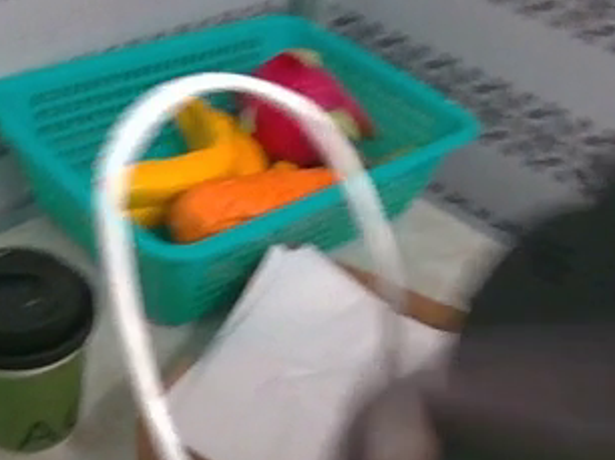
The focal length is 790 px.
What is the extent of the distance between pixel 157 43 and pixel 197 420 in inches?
15.40

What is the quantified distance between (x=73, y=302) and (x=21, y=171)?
306mm

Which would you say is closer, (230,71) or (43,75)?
(43,75)

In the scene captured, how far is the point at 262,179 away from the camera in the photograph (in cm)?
61.1

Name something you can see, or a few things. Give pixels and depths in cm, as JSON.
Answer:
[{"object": "takeout coffee", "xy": [21, 350], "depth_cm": 40.7}]

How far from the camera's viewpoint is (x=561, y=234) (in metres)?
0.12

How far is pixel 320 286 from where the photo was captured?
0.58 m

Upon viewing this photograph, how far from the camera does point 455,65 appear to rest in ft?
2.67

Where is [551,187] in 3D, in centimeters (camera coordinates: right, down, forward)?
(24.0, -4.0, 79.4)

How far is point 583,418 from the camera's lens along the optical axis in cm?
10.6

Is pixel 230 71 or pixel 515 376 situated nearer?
pixel 515 376

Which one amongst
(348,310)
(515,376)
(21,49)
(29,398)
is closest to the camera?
(515,376)

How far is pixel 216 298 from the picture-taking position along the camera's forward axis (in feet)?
1.95

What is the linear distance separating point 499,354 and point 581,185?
2.259 ft

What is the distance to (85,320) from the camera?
43.2cm

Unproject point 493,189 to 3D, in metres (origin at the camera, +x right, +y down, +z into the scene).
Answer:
(0.193, -0.040, 0.838)

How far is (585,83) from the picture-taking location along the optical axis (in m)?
0.73
